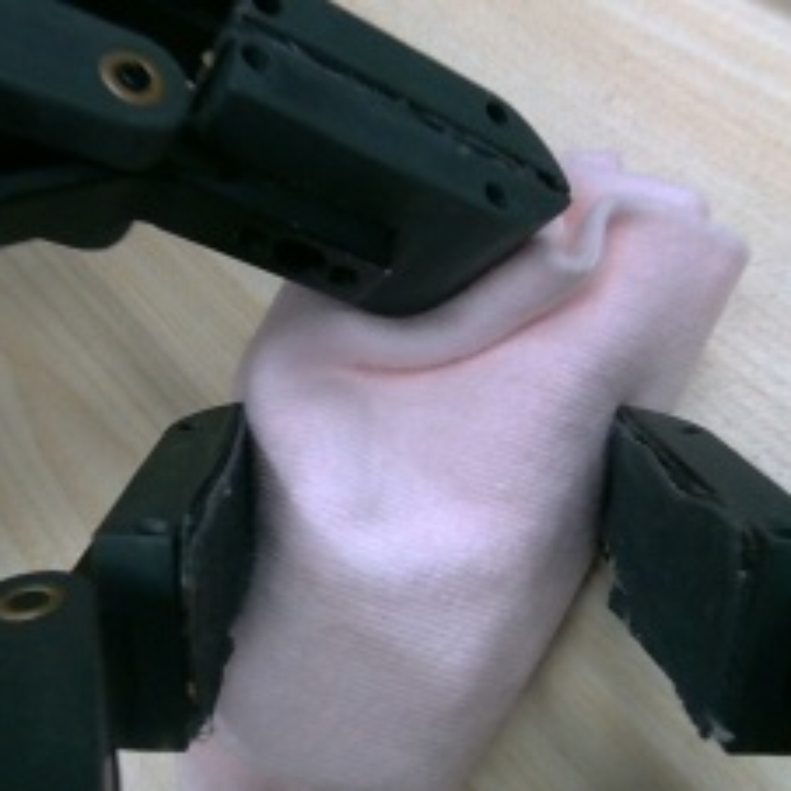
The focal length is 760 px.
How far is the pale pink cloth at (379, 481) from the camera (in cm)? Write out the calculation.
Actual span ~ 4.3 cm
Endpoints: (249, 413), (578, 584)
Span in pixels = sqrt((578 - 249)**2 + (584 - 413)**2) = 371 px
Depth = focal length * actual span / span in pixels = 760 * 4.3 / 371 = 8.8 cm
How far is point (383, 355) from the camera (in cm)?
8.4
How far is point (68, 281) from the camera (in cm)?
14.2
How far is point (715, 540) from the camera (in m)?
0.066
